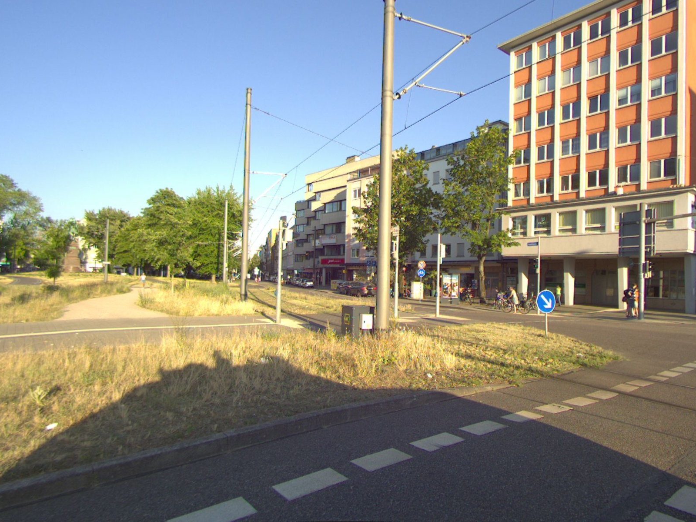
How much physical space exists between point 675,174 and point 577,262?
12.2 metres

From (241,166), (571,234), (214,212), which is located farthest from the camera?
(214,212)

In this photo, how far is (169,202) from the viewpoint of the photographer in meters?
79.1

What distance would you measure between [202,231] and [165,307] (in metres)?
57.7

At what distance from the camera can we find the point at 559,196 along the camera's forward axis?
34418mm

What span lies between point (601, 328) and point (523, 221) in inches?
1029

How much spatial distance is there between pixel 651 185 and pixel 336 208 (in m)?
54.0

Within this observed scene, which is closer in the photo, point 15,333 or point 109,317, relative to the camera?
point 15,333

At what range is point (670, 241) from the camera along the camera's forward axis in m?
28.9

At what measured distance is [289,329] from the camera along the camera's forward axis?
9027mm

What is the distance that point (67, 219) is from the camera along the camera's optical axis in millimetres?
27464

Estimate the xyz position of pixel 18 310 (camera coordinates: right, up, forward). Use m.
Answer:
(-10.09, -1.46, 13.12)

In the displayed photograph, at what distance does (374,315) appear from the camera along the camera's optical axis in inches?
359

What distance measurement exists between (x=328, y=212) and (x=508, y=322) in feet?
225

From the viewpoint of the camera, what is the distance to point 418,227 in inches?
1760

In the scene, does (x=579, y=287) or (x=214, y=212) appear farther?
(x=214, y=212)

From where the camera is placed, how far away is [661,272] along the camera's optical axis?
115 ft

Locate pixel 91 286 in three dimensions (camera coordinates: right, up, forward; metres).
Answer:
(-19.18, -1.80, 32.06)

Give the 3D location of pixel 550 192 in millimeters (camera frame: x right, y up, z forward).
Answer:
(16832, 5449, 35719)

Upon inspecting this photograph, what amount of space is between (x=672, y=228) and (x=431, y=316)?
23825 mm

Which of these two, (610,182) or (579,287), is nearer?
(610,182)

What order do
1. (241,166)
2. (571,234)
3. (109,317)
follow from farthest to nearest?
(571,234), (241,166), (109,317)

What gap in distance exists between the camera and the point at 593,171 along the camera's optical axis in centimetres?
3676
